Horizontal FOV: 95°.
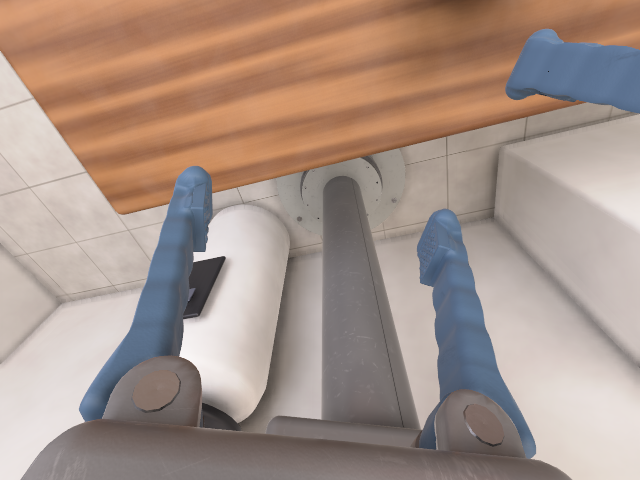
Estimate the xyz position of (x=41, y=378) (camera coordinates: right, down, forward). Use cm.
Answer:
(-117.3, 58.3, 124.1)

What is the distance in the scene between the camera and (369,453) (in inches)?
2.10

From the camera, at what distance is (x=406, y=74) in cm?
35.8

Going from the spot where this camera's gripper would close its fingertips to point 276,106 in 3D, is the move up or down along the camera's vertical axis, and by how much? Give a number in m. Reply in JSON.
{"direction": "up", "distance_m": 0.155}

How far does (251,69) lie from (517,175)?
3.619 feet

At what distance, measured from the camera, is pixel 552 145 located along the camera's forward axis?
1.077 metres

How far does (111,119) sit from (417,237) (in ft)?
4.097

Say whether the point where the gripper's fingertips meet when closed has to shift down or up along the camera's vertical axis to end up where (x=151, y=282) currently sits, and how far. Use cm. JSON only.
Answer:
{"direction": "down", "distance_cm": 3.0}

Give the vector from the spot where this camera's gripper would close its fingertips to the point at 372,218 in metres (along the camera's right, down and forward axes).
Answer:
(0.236, -0.080, 1.154)

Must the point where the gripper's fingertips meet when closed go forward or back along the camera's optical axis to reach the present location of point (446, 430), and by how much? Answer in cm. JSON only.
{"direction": "back", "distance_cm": 10.7}

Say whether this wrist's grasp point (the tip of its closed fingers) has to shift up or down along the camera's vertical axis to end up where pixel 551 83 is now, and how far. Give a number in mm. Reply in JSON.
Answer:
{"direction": "up", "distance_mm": 64}

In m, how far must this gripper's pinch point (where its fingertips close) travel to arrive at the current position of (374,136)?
0.264

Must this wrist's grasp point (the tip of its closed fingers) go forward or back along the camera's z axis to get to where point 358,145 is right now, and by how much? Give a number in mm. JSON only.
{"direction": "forward", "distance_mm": 229}

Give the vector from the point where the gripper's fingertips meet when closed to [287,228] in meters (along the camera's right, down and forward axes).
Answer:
(-0.157, -0.038, 1.242)

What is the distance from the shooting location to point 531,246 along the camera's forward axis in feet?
3.610

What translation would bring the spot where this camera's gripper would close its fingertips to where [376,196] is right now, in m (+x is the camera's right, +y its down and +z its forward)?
(0.223, -0.155, 0.991)

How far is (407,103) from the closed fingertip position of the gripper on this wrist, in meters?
0.277

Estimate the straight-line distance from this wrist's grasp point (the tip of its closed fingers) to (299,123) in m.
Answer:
0.256

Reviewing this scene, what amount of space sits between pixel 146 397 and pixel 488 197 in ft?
4.919

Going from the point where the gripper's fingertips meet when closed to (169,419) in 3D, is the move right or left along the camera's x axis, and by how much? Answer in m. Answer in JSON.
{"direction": "left", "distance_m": 0.031}
